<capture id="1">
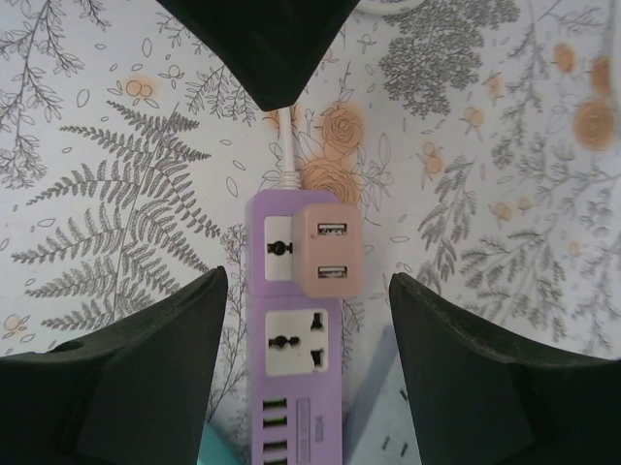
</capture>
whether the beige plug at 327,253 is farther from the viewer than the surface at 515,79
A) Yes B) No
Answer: B) No
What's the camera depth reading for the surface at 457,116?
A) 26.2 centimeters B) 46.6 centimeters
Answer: A) 26.2 centimeters
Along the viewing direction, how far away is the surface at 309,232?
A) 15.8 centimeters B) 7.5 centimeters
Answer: A) 15.8 centimeters
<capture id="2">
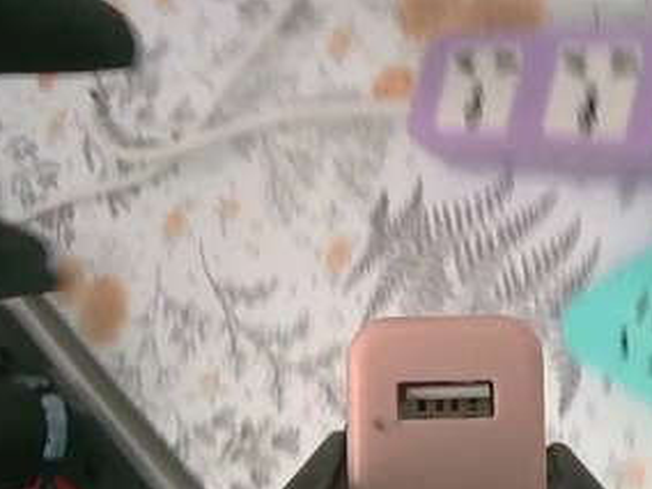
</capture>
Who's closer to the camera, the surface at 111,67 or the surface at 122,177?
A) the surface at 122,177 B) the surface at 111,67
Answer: B) the surface at 111,67
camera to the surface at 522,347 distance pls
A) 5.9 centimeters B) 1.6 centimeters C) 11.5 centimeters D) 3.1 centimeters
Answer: C) 11.5 centimeters
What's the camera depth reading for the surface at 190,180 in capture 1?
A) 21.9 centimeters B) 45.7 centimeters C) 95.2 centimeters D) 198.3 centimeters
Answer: A) 21.9 centimeters
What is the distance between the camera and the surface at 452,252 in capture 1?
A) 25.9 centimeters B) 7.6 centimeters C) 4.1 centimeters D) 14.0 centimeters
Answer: A) 25.9 centimeters
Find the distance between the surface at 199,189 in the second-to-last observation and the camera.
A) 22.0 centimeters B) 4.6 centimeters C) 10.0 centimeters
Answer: A) 22.0 centimeters
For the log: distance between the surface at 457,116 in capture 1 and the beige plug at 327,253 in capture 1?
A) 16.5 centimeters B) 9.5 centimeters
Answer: A) 16.5 centimeters
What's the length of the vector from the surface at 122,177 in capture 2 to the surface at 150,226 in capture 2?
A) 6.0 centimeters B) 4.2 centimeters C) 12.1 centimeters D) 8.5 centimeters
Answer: B) 4.2 centimeters
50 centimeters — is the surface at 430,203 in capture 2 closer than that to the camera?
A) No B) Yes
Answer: B) Yes
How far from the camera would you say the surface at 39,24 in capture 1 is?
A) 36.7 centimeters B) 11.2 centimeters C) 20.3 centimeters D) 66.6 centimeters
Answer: C) 20.3 centimeters
